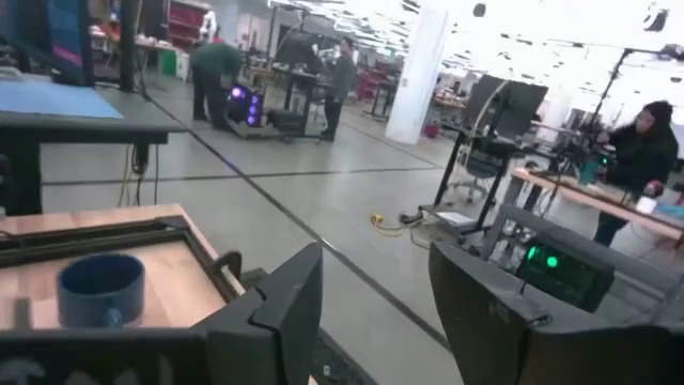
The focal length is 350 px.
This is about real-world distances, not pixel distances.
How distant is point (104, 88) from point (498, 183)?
2.949 meters

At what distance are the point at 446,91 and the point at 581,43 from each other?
193.1cm

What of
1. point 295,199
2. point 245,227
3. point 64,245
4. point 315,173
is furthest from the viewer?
point 315,173

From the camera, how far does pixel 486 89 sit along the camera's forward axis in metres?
3.007

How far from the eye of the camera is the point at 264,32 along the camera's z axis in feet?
17.322

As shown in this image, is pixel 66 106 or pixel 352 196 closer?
pixel 66 106

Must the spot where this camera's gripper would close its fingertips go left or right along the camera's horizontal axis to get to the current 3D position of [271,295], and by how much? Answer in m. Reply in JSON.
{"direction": "left", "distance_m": 0.025}

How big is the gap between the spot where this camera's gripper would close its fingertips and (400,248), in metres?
2.828

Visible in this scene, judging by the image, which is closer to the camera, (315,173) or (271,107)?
(315,173)

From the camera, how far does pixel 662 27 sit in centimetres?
417.7

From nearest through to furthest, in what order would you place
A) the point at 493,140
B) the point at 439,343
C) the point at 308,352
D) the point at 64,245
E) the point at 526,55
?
1. the point at 308,352
2. the point at 64,245
3. the point at 439,343
4. the point at 493,140
5. the point at 526,55

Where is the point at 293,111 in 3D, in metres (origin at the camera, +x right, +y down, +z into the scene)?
(-0.752, -1.236, 5.244)

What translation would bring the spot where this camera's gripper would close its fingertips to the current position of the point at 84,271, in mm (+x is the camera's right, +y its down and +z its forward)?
(-389, 95, 394)

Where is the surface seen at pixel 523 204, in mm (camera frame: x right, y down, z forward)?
(1538, 96, 2946)

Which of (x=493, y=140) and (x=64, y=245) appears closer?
(x=64, y=245)

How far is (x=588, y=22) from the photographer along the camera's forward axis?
4.539 metres

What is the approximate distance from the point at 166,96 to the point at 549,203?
5.632 meters

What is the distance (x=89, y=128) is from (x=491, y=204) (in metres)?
3.185

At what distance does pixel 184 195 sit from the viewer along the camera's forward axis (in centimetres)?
289.8

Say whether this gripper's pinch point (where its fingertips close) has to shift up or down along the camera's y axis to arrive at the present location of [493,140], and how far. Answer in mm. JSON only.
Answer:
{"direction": "up", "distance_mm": 461}

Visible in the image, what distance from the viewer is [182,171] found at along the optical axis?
333.3 centimetres

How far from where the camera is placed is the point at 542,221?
100.80 inches

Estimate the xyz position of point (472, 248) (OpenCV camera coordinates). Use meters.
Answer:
(1.154, 0.489, 3.075)

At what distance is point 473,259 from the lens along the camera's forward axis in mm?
90

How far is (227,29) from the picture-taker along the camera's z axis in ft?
17.380

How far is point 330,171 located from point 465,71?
2.965 m

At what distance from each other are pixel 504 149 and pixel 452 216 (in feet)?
2.758
